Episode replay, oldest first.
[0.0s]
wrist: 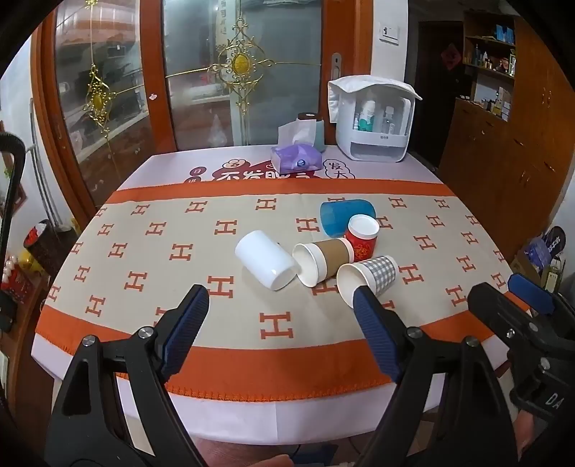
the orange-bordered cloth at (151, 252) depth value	40.0cm
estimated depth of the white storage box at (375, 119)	64.9cm
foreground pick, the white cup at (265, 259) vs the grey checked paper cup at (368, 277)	the grey checked paper cup
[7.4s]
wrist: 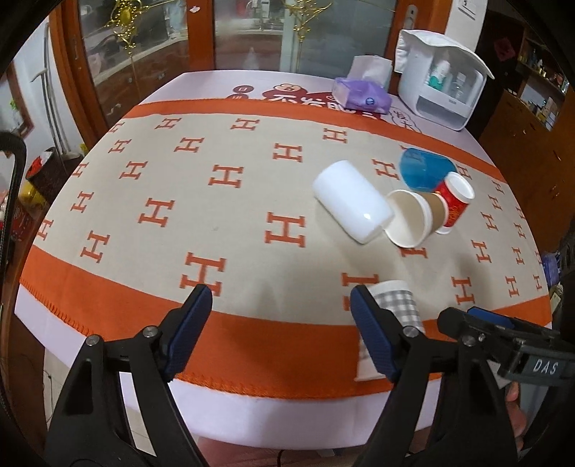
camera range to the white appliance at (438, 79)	42.5cm
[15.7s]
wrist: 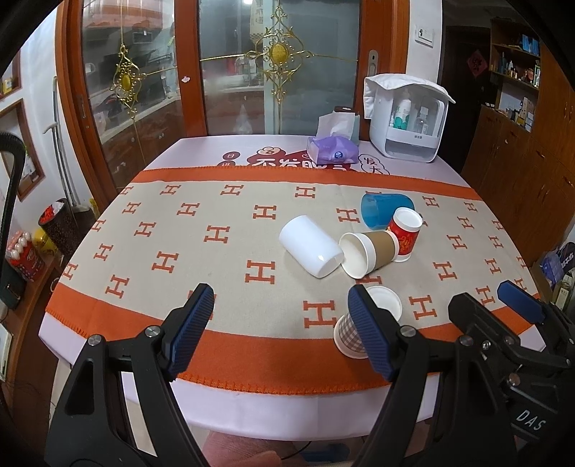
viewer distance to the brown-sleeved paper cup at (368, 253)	29.4cm
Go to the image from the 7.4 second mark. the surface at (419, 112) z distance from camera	53.3cm
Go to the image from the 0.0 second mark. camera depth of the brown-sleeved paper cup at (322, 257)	31.9cm
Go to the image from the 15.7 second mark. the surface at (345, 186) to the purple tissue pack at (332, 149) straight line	13.7cm
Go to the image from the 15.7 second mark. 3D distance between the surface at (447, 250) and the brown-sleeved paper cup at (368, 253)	24.5cm
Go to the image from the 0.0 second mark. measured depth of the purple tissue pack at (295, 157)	62.2cm
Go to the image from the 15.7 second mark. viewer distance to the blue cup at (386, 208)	38.1cm
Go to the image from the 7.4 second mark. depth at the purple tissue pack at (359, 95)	44.9cm
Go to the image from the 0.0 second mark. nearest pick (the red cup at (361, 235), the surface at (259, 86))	the red cup at (361, 235)
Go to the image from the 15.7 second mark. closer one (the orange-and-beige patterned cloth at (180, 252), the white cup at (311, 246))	the white cup
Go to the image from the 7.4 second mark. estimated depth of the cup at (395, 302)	16.4cm
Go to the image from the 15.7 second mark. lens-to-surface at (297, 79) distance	70.6cm
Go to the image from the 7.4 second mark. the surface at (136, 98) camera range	109.8cm
